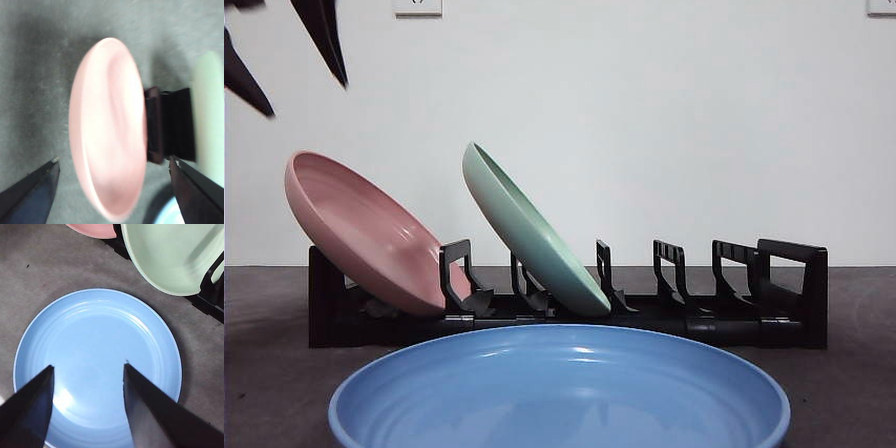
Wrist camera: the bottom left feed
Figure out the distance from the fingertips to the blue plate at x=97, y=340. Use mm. 226 mm
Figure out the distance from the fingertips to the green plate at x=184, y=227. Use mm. 266 mm
